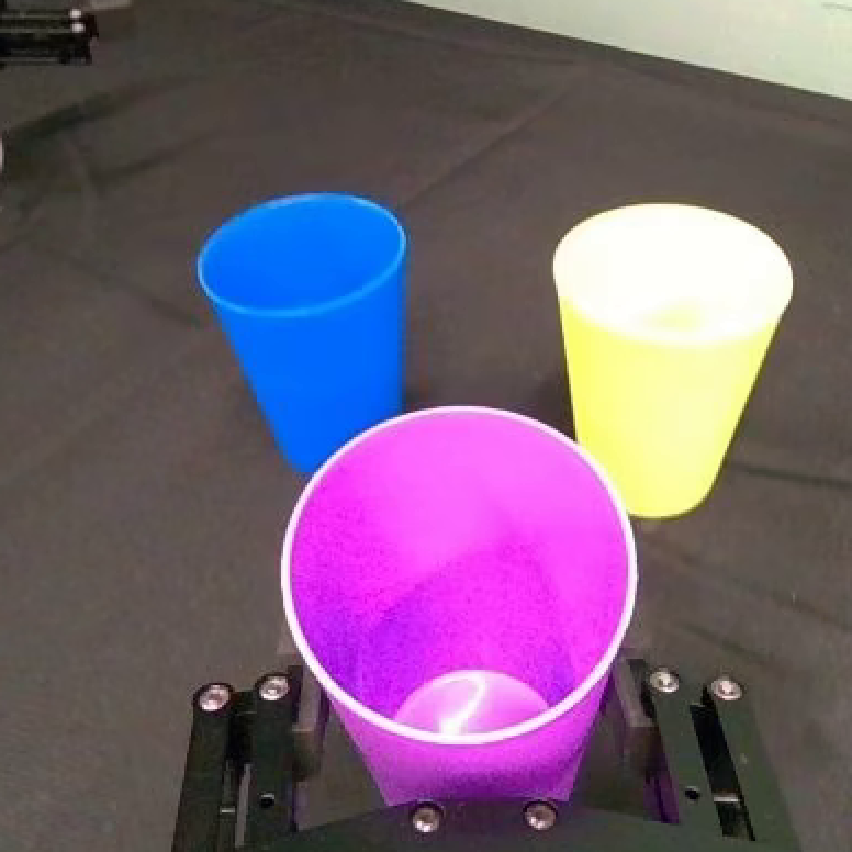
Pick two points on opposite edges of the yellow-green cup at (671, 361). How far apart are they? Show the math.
Physical span ≈ 5.6 cm
Endpoints: (560, 315), (749, 393)
Span in the image = √((749 - 560)² + (393 - 315)²) = 204 px
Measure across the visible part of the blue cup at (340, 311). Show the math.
Physical span ≈ 5.6 cm
Endpoints: (239, 360), (406, 280)
Span in the image = √((406 - 239)² + (360 - 280)²) = 185 px
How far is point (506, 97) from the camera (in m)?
0.52
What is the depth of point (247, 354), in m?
0.26
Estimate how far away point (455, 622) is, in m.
0.19
